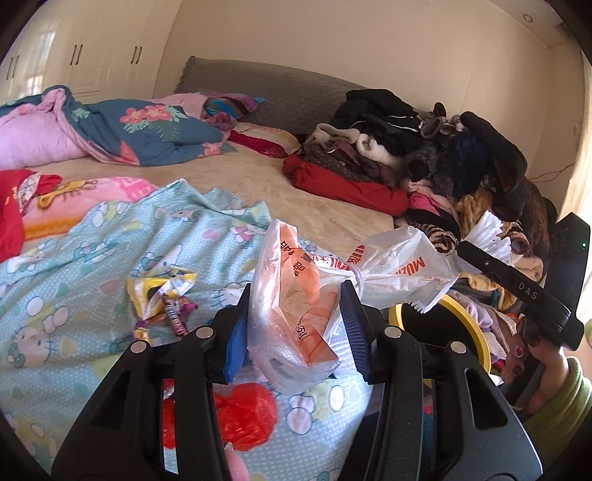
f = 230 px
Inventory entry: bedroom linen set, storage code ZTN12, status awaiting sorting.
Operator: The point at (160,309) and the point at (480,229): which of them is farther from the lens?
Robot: The point at (160,309)
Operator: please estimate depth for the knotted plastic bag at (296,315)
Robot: 11.3 cm
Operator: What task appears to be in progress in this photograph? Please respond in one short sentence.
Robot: Items on a bed are being tidied with hand-held grippers.
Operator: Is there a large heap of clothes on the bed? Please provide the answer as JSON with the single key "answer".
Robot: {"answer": "yes"}
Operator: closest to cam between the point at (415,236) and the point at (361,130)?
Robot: The point at (415,236)
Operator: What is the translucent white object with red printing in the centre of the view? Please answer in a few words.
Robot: A plastic bag
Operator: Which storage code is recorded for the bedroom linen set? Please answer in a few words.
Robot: ZTN12
